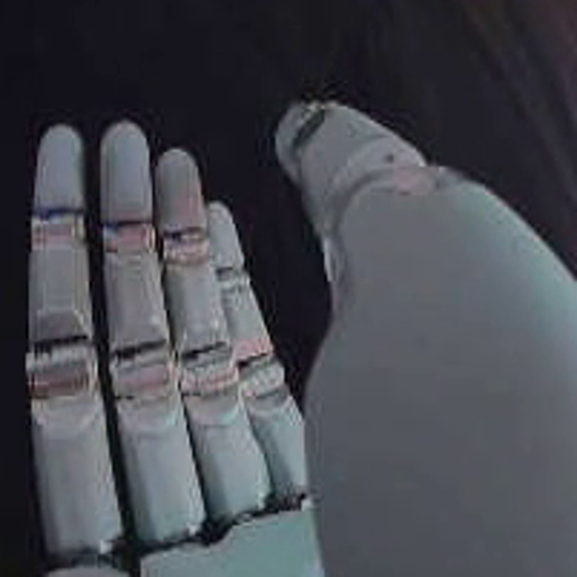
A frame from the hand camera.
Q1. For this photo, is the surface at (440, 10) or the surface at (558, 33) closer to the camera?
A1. The surface at (440, 10) sits closer.

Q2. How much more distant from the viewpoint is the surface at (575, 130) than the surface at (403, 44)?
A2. Something like 28.5 centimetres.

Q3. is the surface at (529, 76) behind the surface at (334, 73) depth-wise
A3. yes

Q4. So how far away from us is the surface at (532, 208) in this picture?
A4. Depth: 89.8 centimetres.

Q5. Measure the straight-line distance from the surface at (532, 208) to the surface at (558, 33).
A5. Close to 60.5 centimetres.

